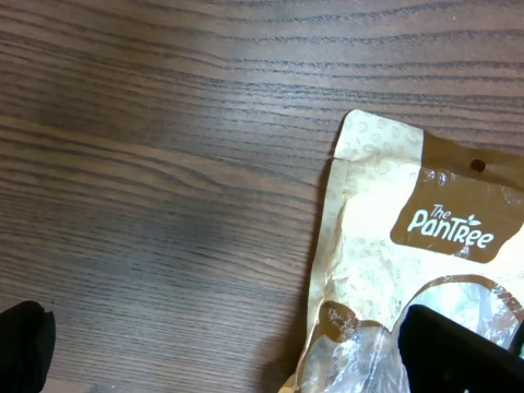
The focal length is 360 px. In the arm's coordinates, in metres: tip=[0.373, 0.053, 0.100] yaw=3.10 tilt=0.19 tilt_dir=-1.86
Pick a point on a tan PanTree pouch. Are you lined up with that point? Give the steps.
Tan PanTree pouch: pixel (442, 238)
Going straight down, the gripper lands at: (206, 206)
Gap right in the picture ≈ 0.132 m
Gap up in the picture ≈ -0.016 m
Picture right, in the arm's axes = (cos(yaw), sin(yaw)) = (cos(3.10), sin(3.10)) = (-0.999, 0.042)
Picture up, in the arm's axes = (-sin(yaw), cos(yaw)) = (-0.042, -0.999)
Move = gap right * picture right + gap up * picture up = 0.132 * (-0.999, 0.042) + (-0.016) * (-0.042, -0.999) = (-0.131, 0.022) m
New position = tip + move = (0.373, 0.053) + (-0.131, 0.022) = (0.242, 0.075) m
Distance to move = sqrt((-0.131)^2 + 0.022^2) = 0.133 m
Lined up (within 0.02 m)? 0.133 >= 0.02, so no
